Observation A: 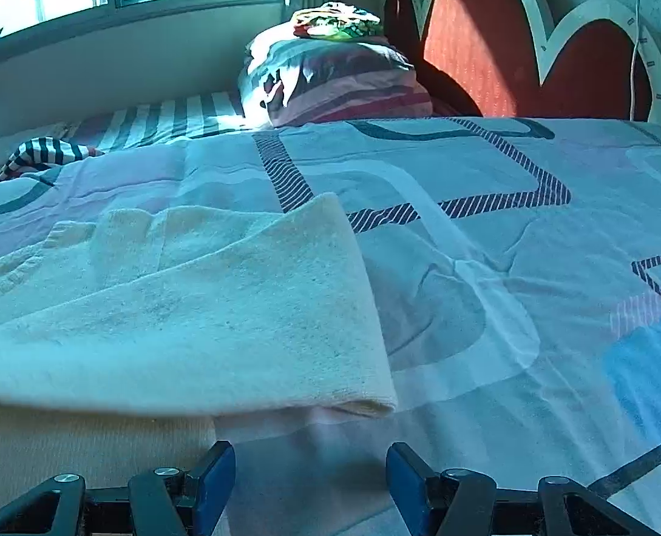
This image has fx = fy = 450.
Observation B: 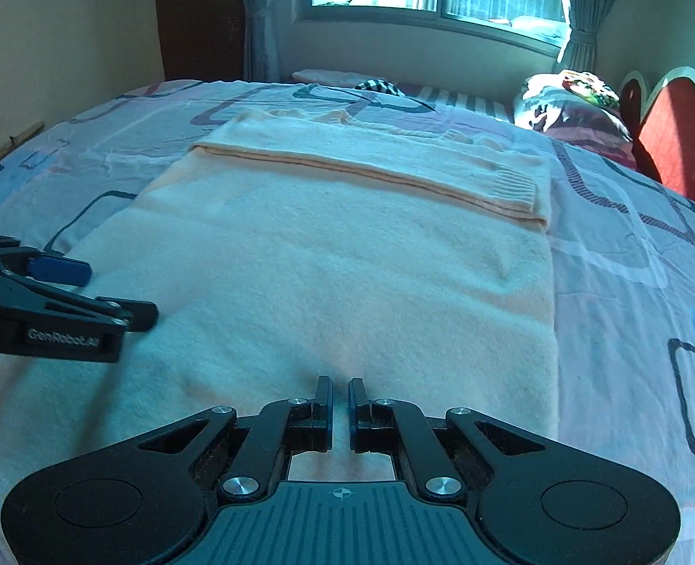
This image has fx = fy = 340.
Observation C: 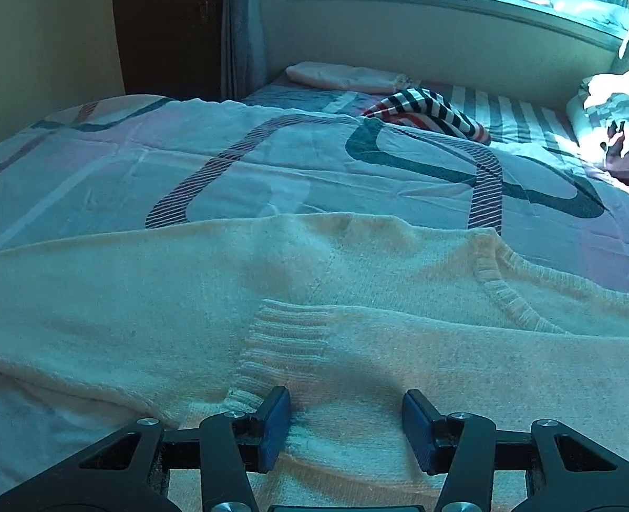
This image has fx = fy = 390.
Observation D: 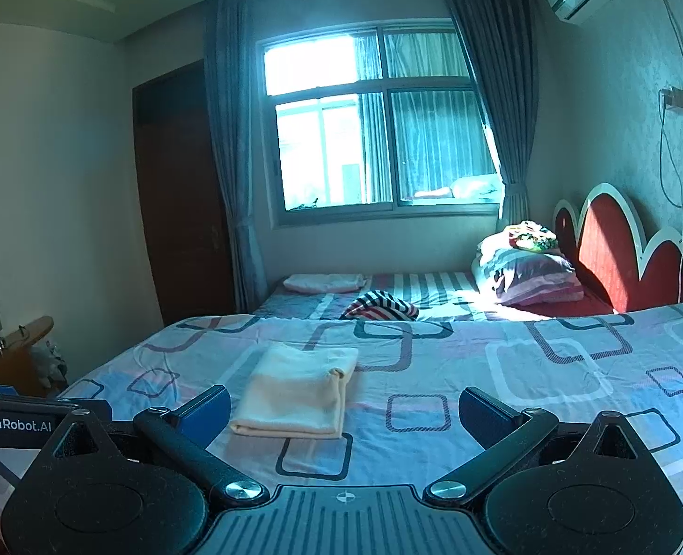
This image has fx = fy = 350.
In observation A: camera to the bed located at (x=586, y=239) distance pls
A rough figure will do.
12 inches
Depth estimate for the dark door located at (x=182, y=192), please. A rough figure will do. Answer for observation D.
99 inches
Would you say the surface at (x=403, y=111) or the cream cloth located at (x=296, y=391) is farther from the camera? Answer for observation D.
the surface at (x=403, y=111)
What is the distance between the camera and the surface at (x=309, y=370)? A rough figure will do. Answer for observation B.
6 inches
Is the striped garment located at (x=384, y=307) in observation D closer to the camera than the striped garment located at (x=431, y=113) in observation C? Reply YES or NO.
NO
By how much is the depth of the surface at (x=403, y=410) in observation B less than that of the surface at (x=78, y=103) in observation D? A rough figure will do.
71 inches
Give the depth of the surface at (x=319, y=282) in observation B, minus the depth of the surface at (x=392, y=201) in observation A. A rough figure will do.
-5 inches
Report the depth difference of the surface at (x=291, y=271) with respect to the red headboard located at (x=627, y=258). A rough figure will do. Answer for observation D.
51 inches
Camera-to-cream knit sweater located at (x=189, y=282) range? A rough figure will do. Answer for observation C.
9 inches
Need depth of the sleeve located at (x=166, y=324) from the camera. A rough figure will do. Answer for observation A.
7 inches
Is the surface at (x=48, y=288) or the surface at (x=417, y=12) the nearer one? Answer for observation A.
the surface at (x=48, y=288)
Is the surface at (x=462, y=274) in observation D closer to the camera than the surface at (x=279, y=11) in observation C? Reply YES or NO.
NO
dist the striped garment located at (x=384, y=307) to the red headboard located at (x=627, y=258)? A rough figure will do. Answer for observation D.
47 inches
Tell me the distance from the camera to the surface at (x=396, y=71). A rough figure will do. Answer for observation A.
49 inches
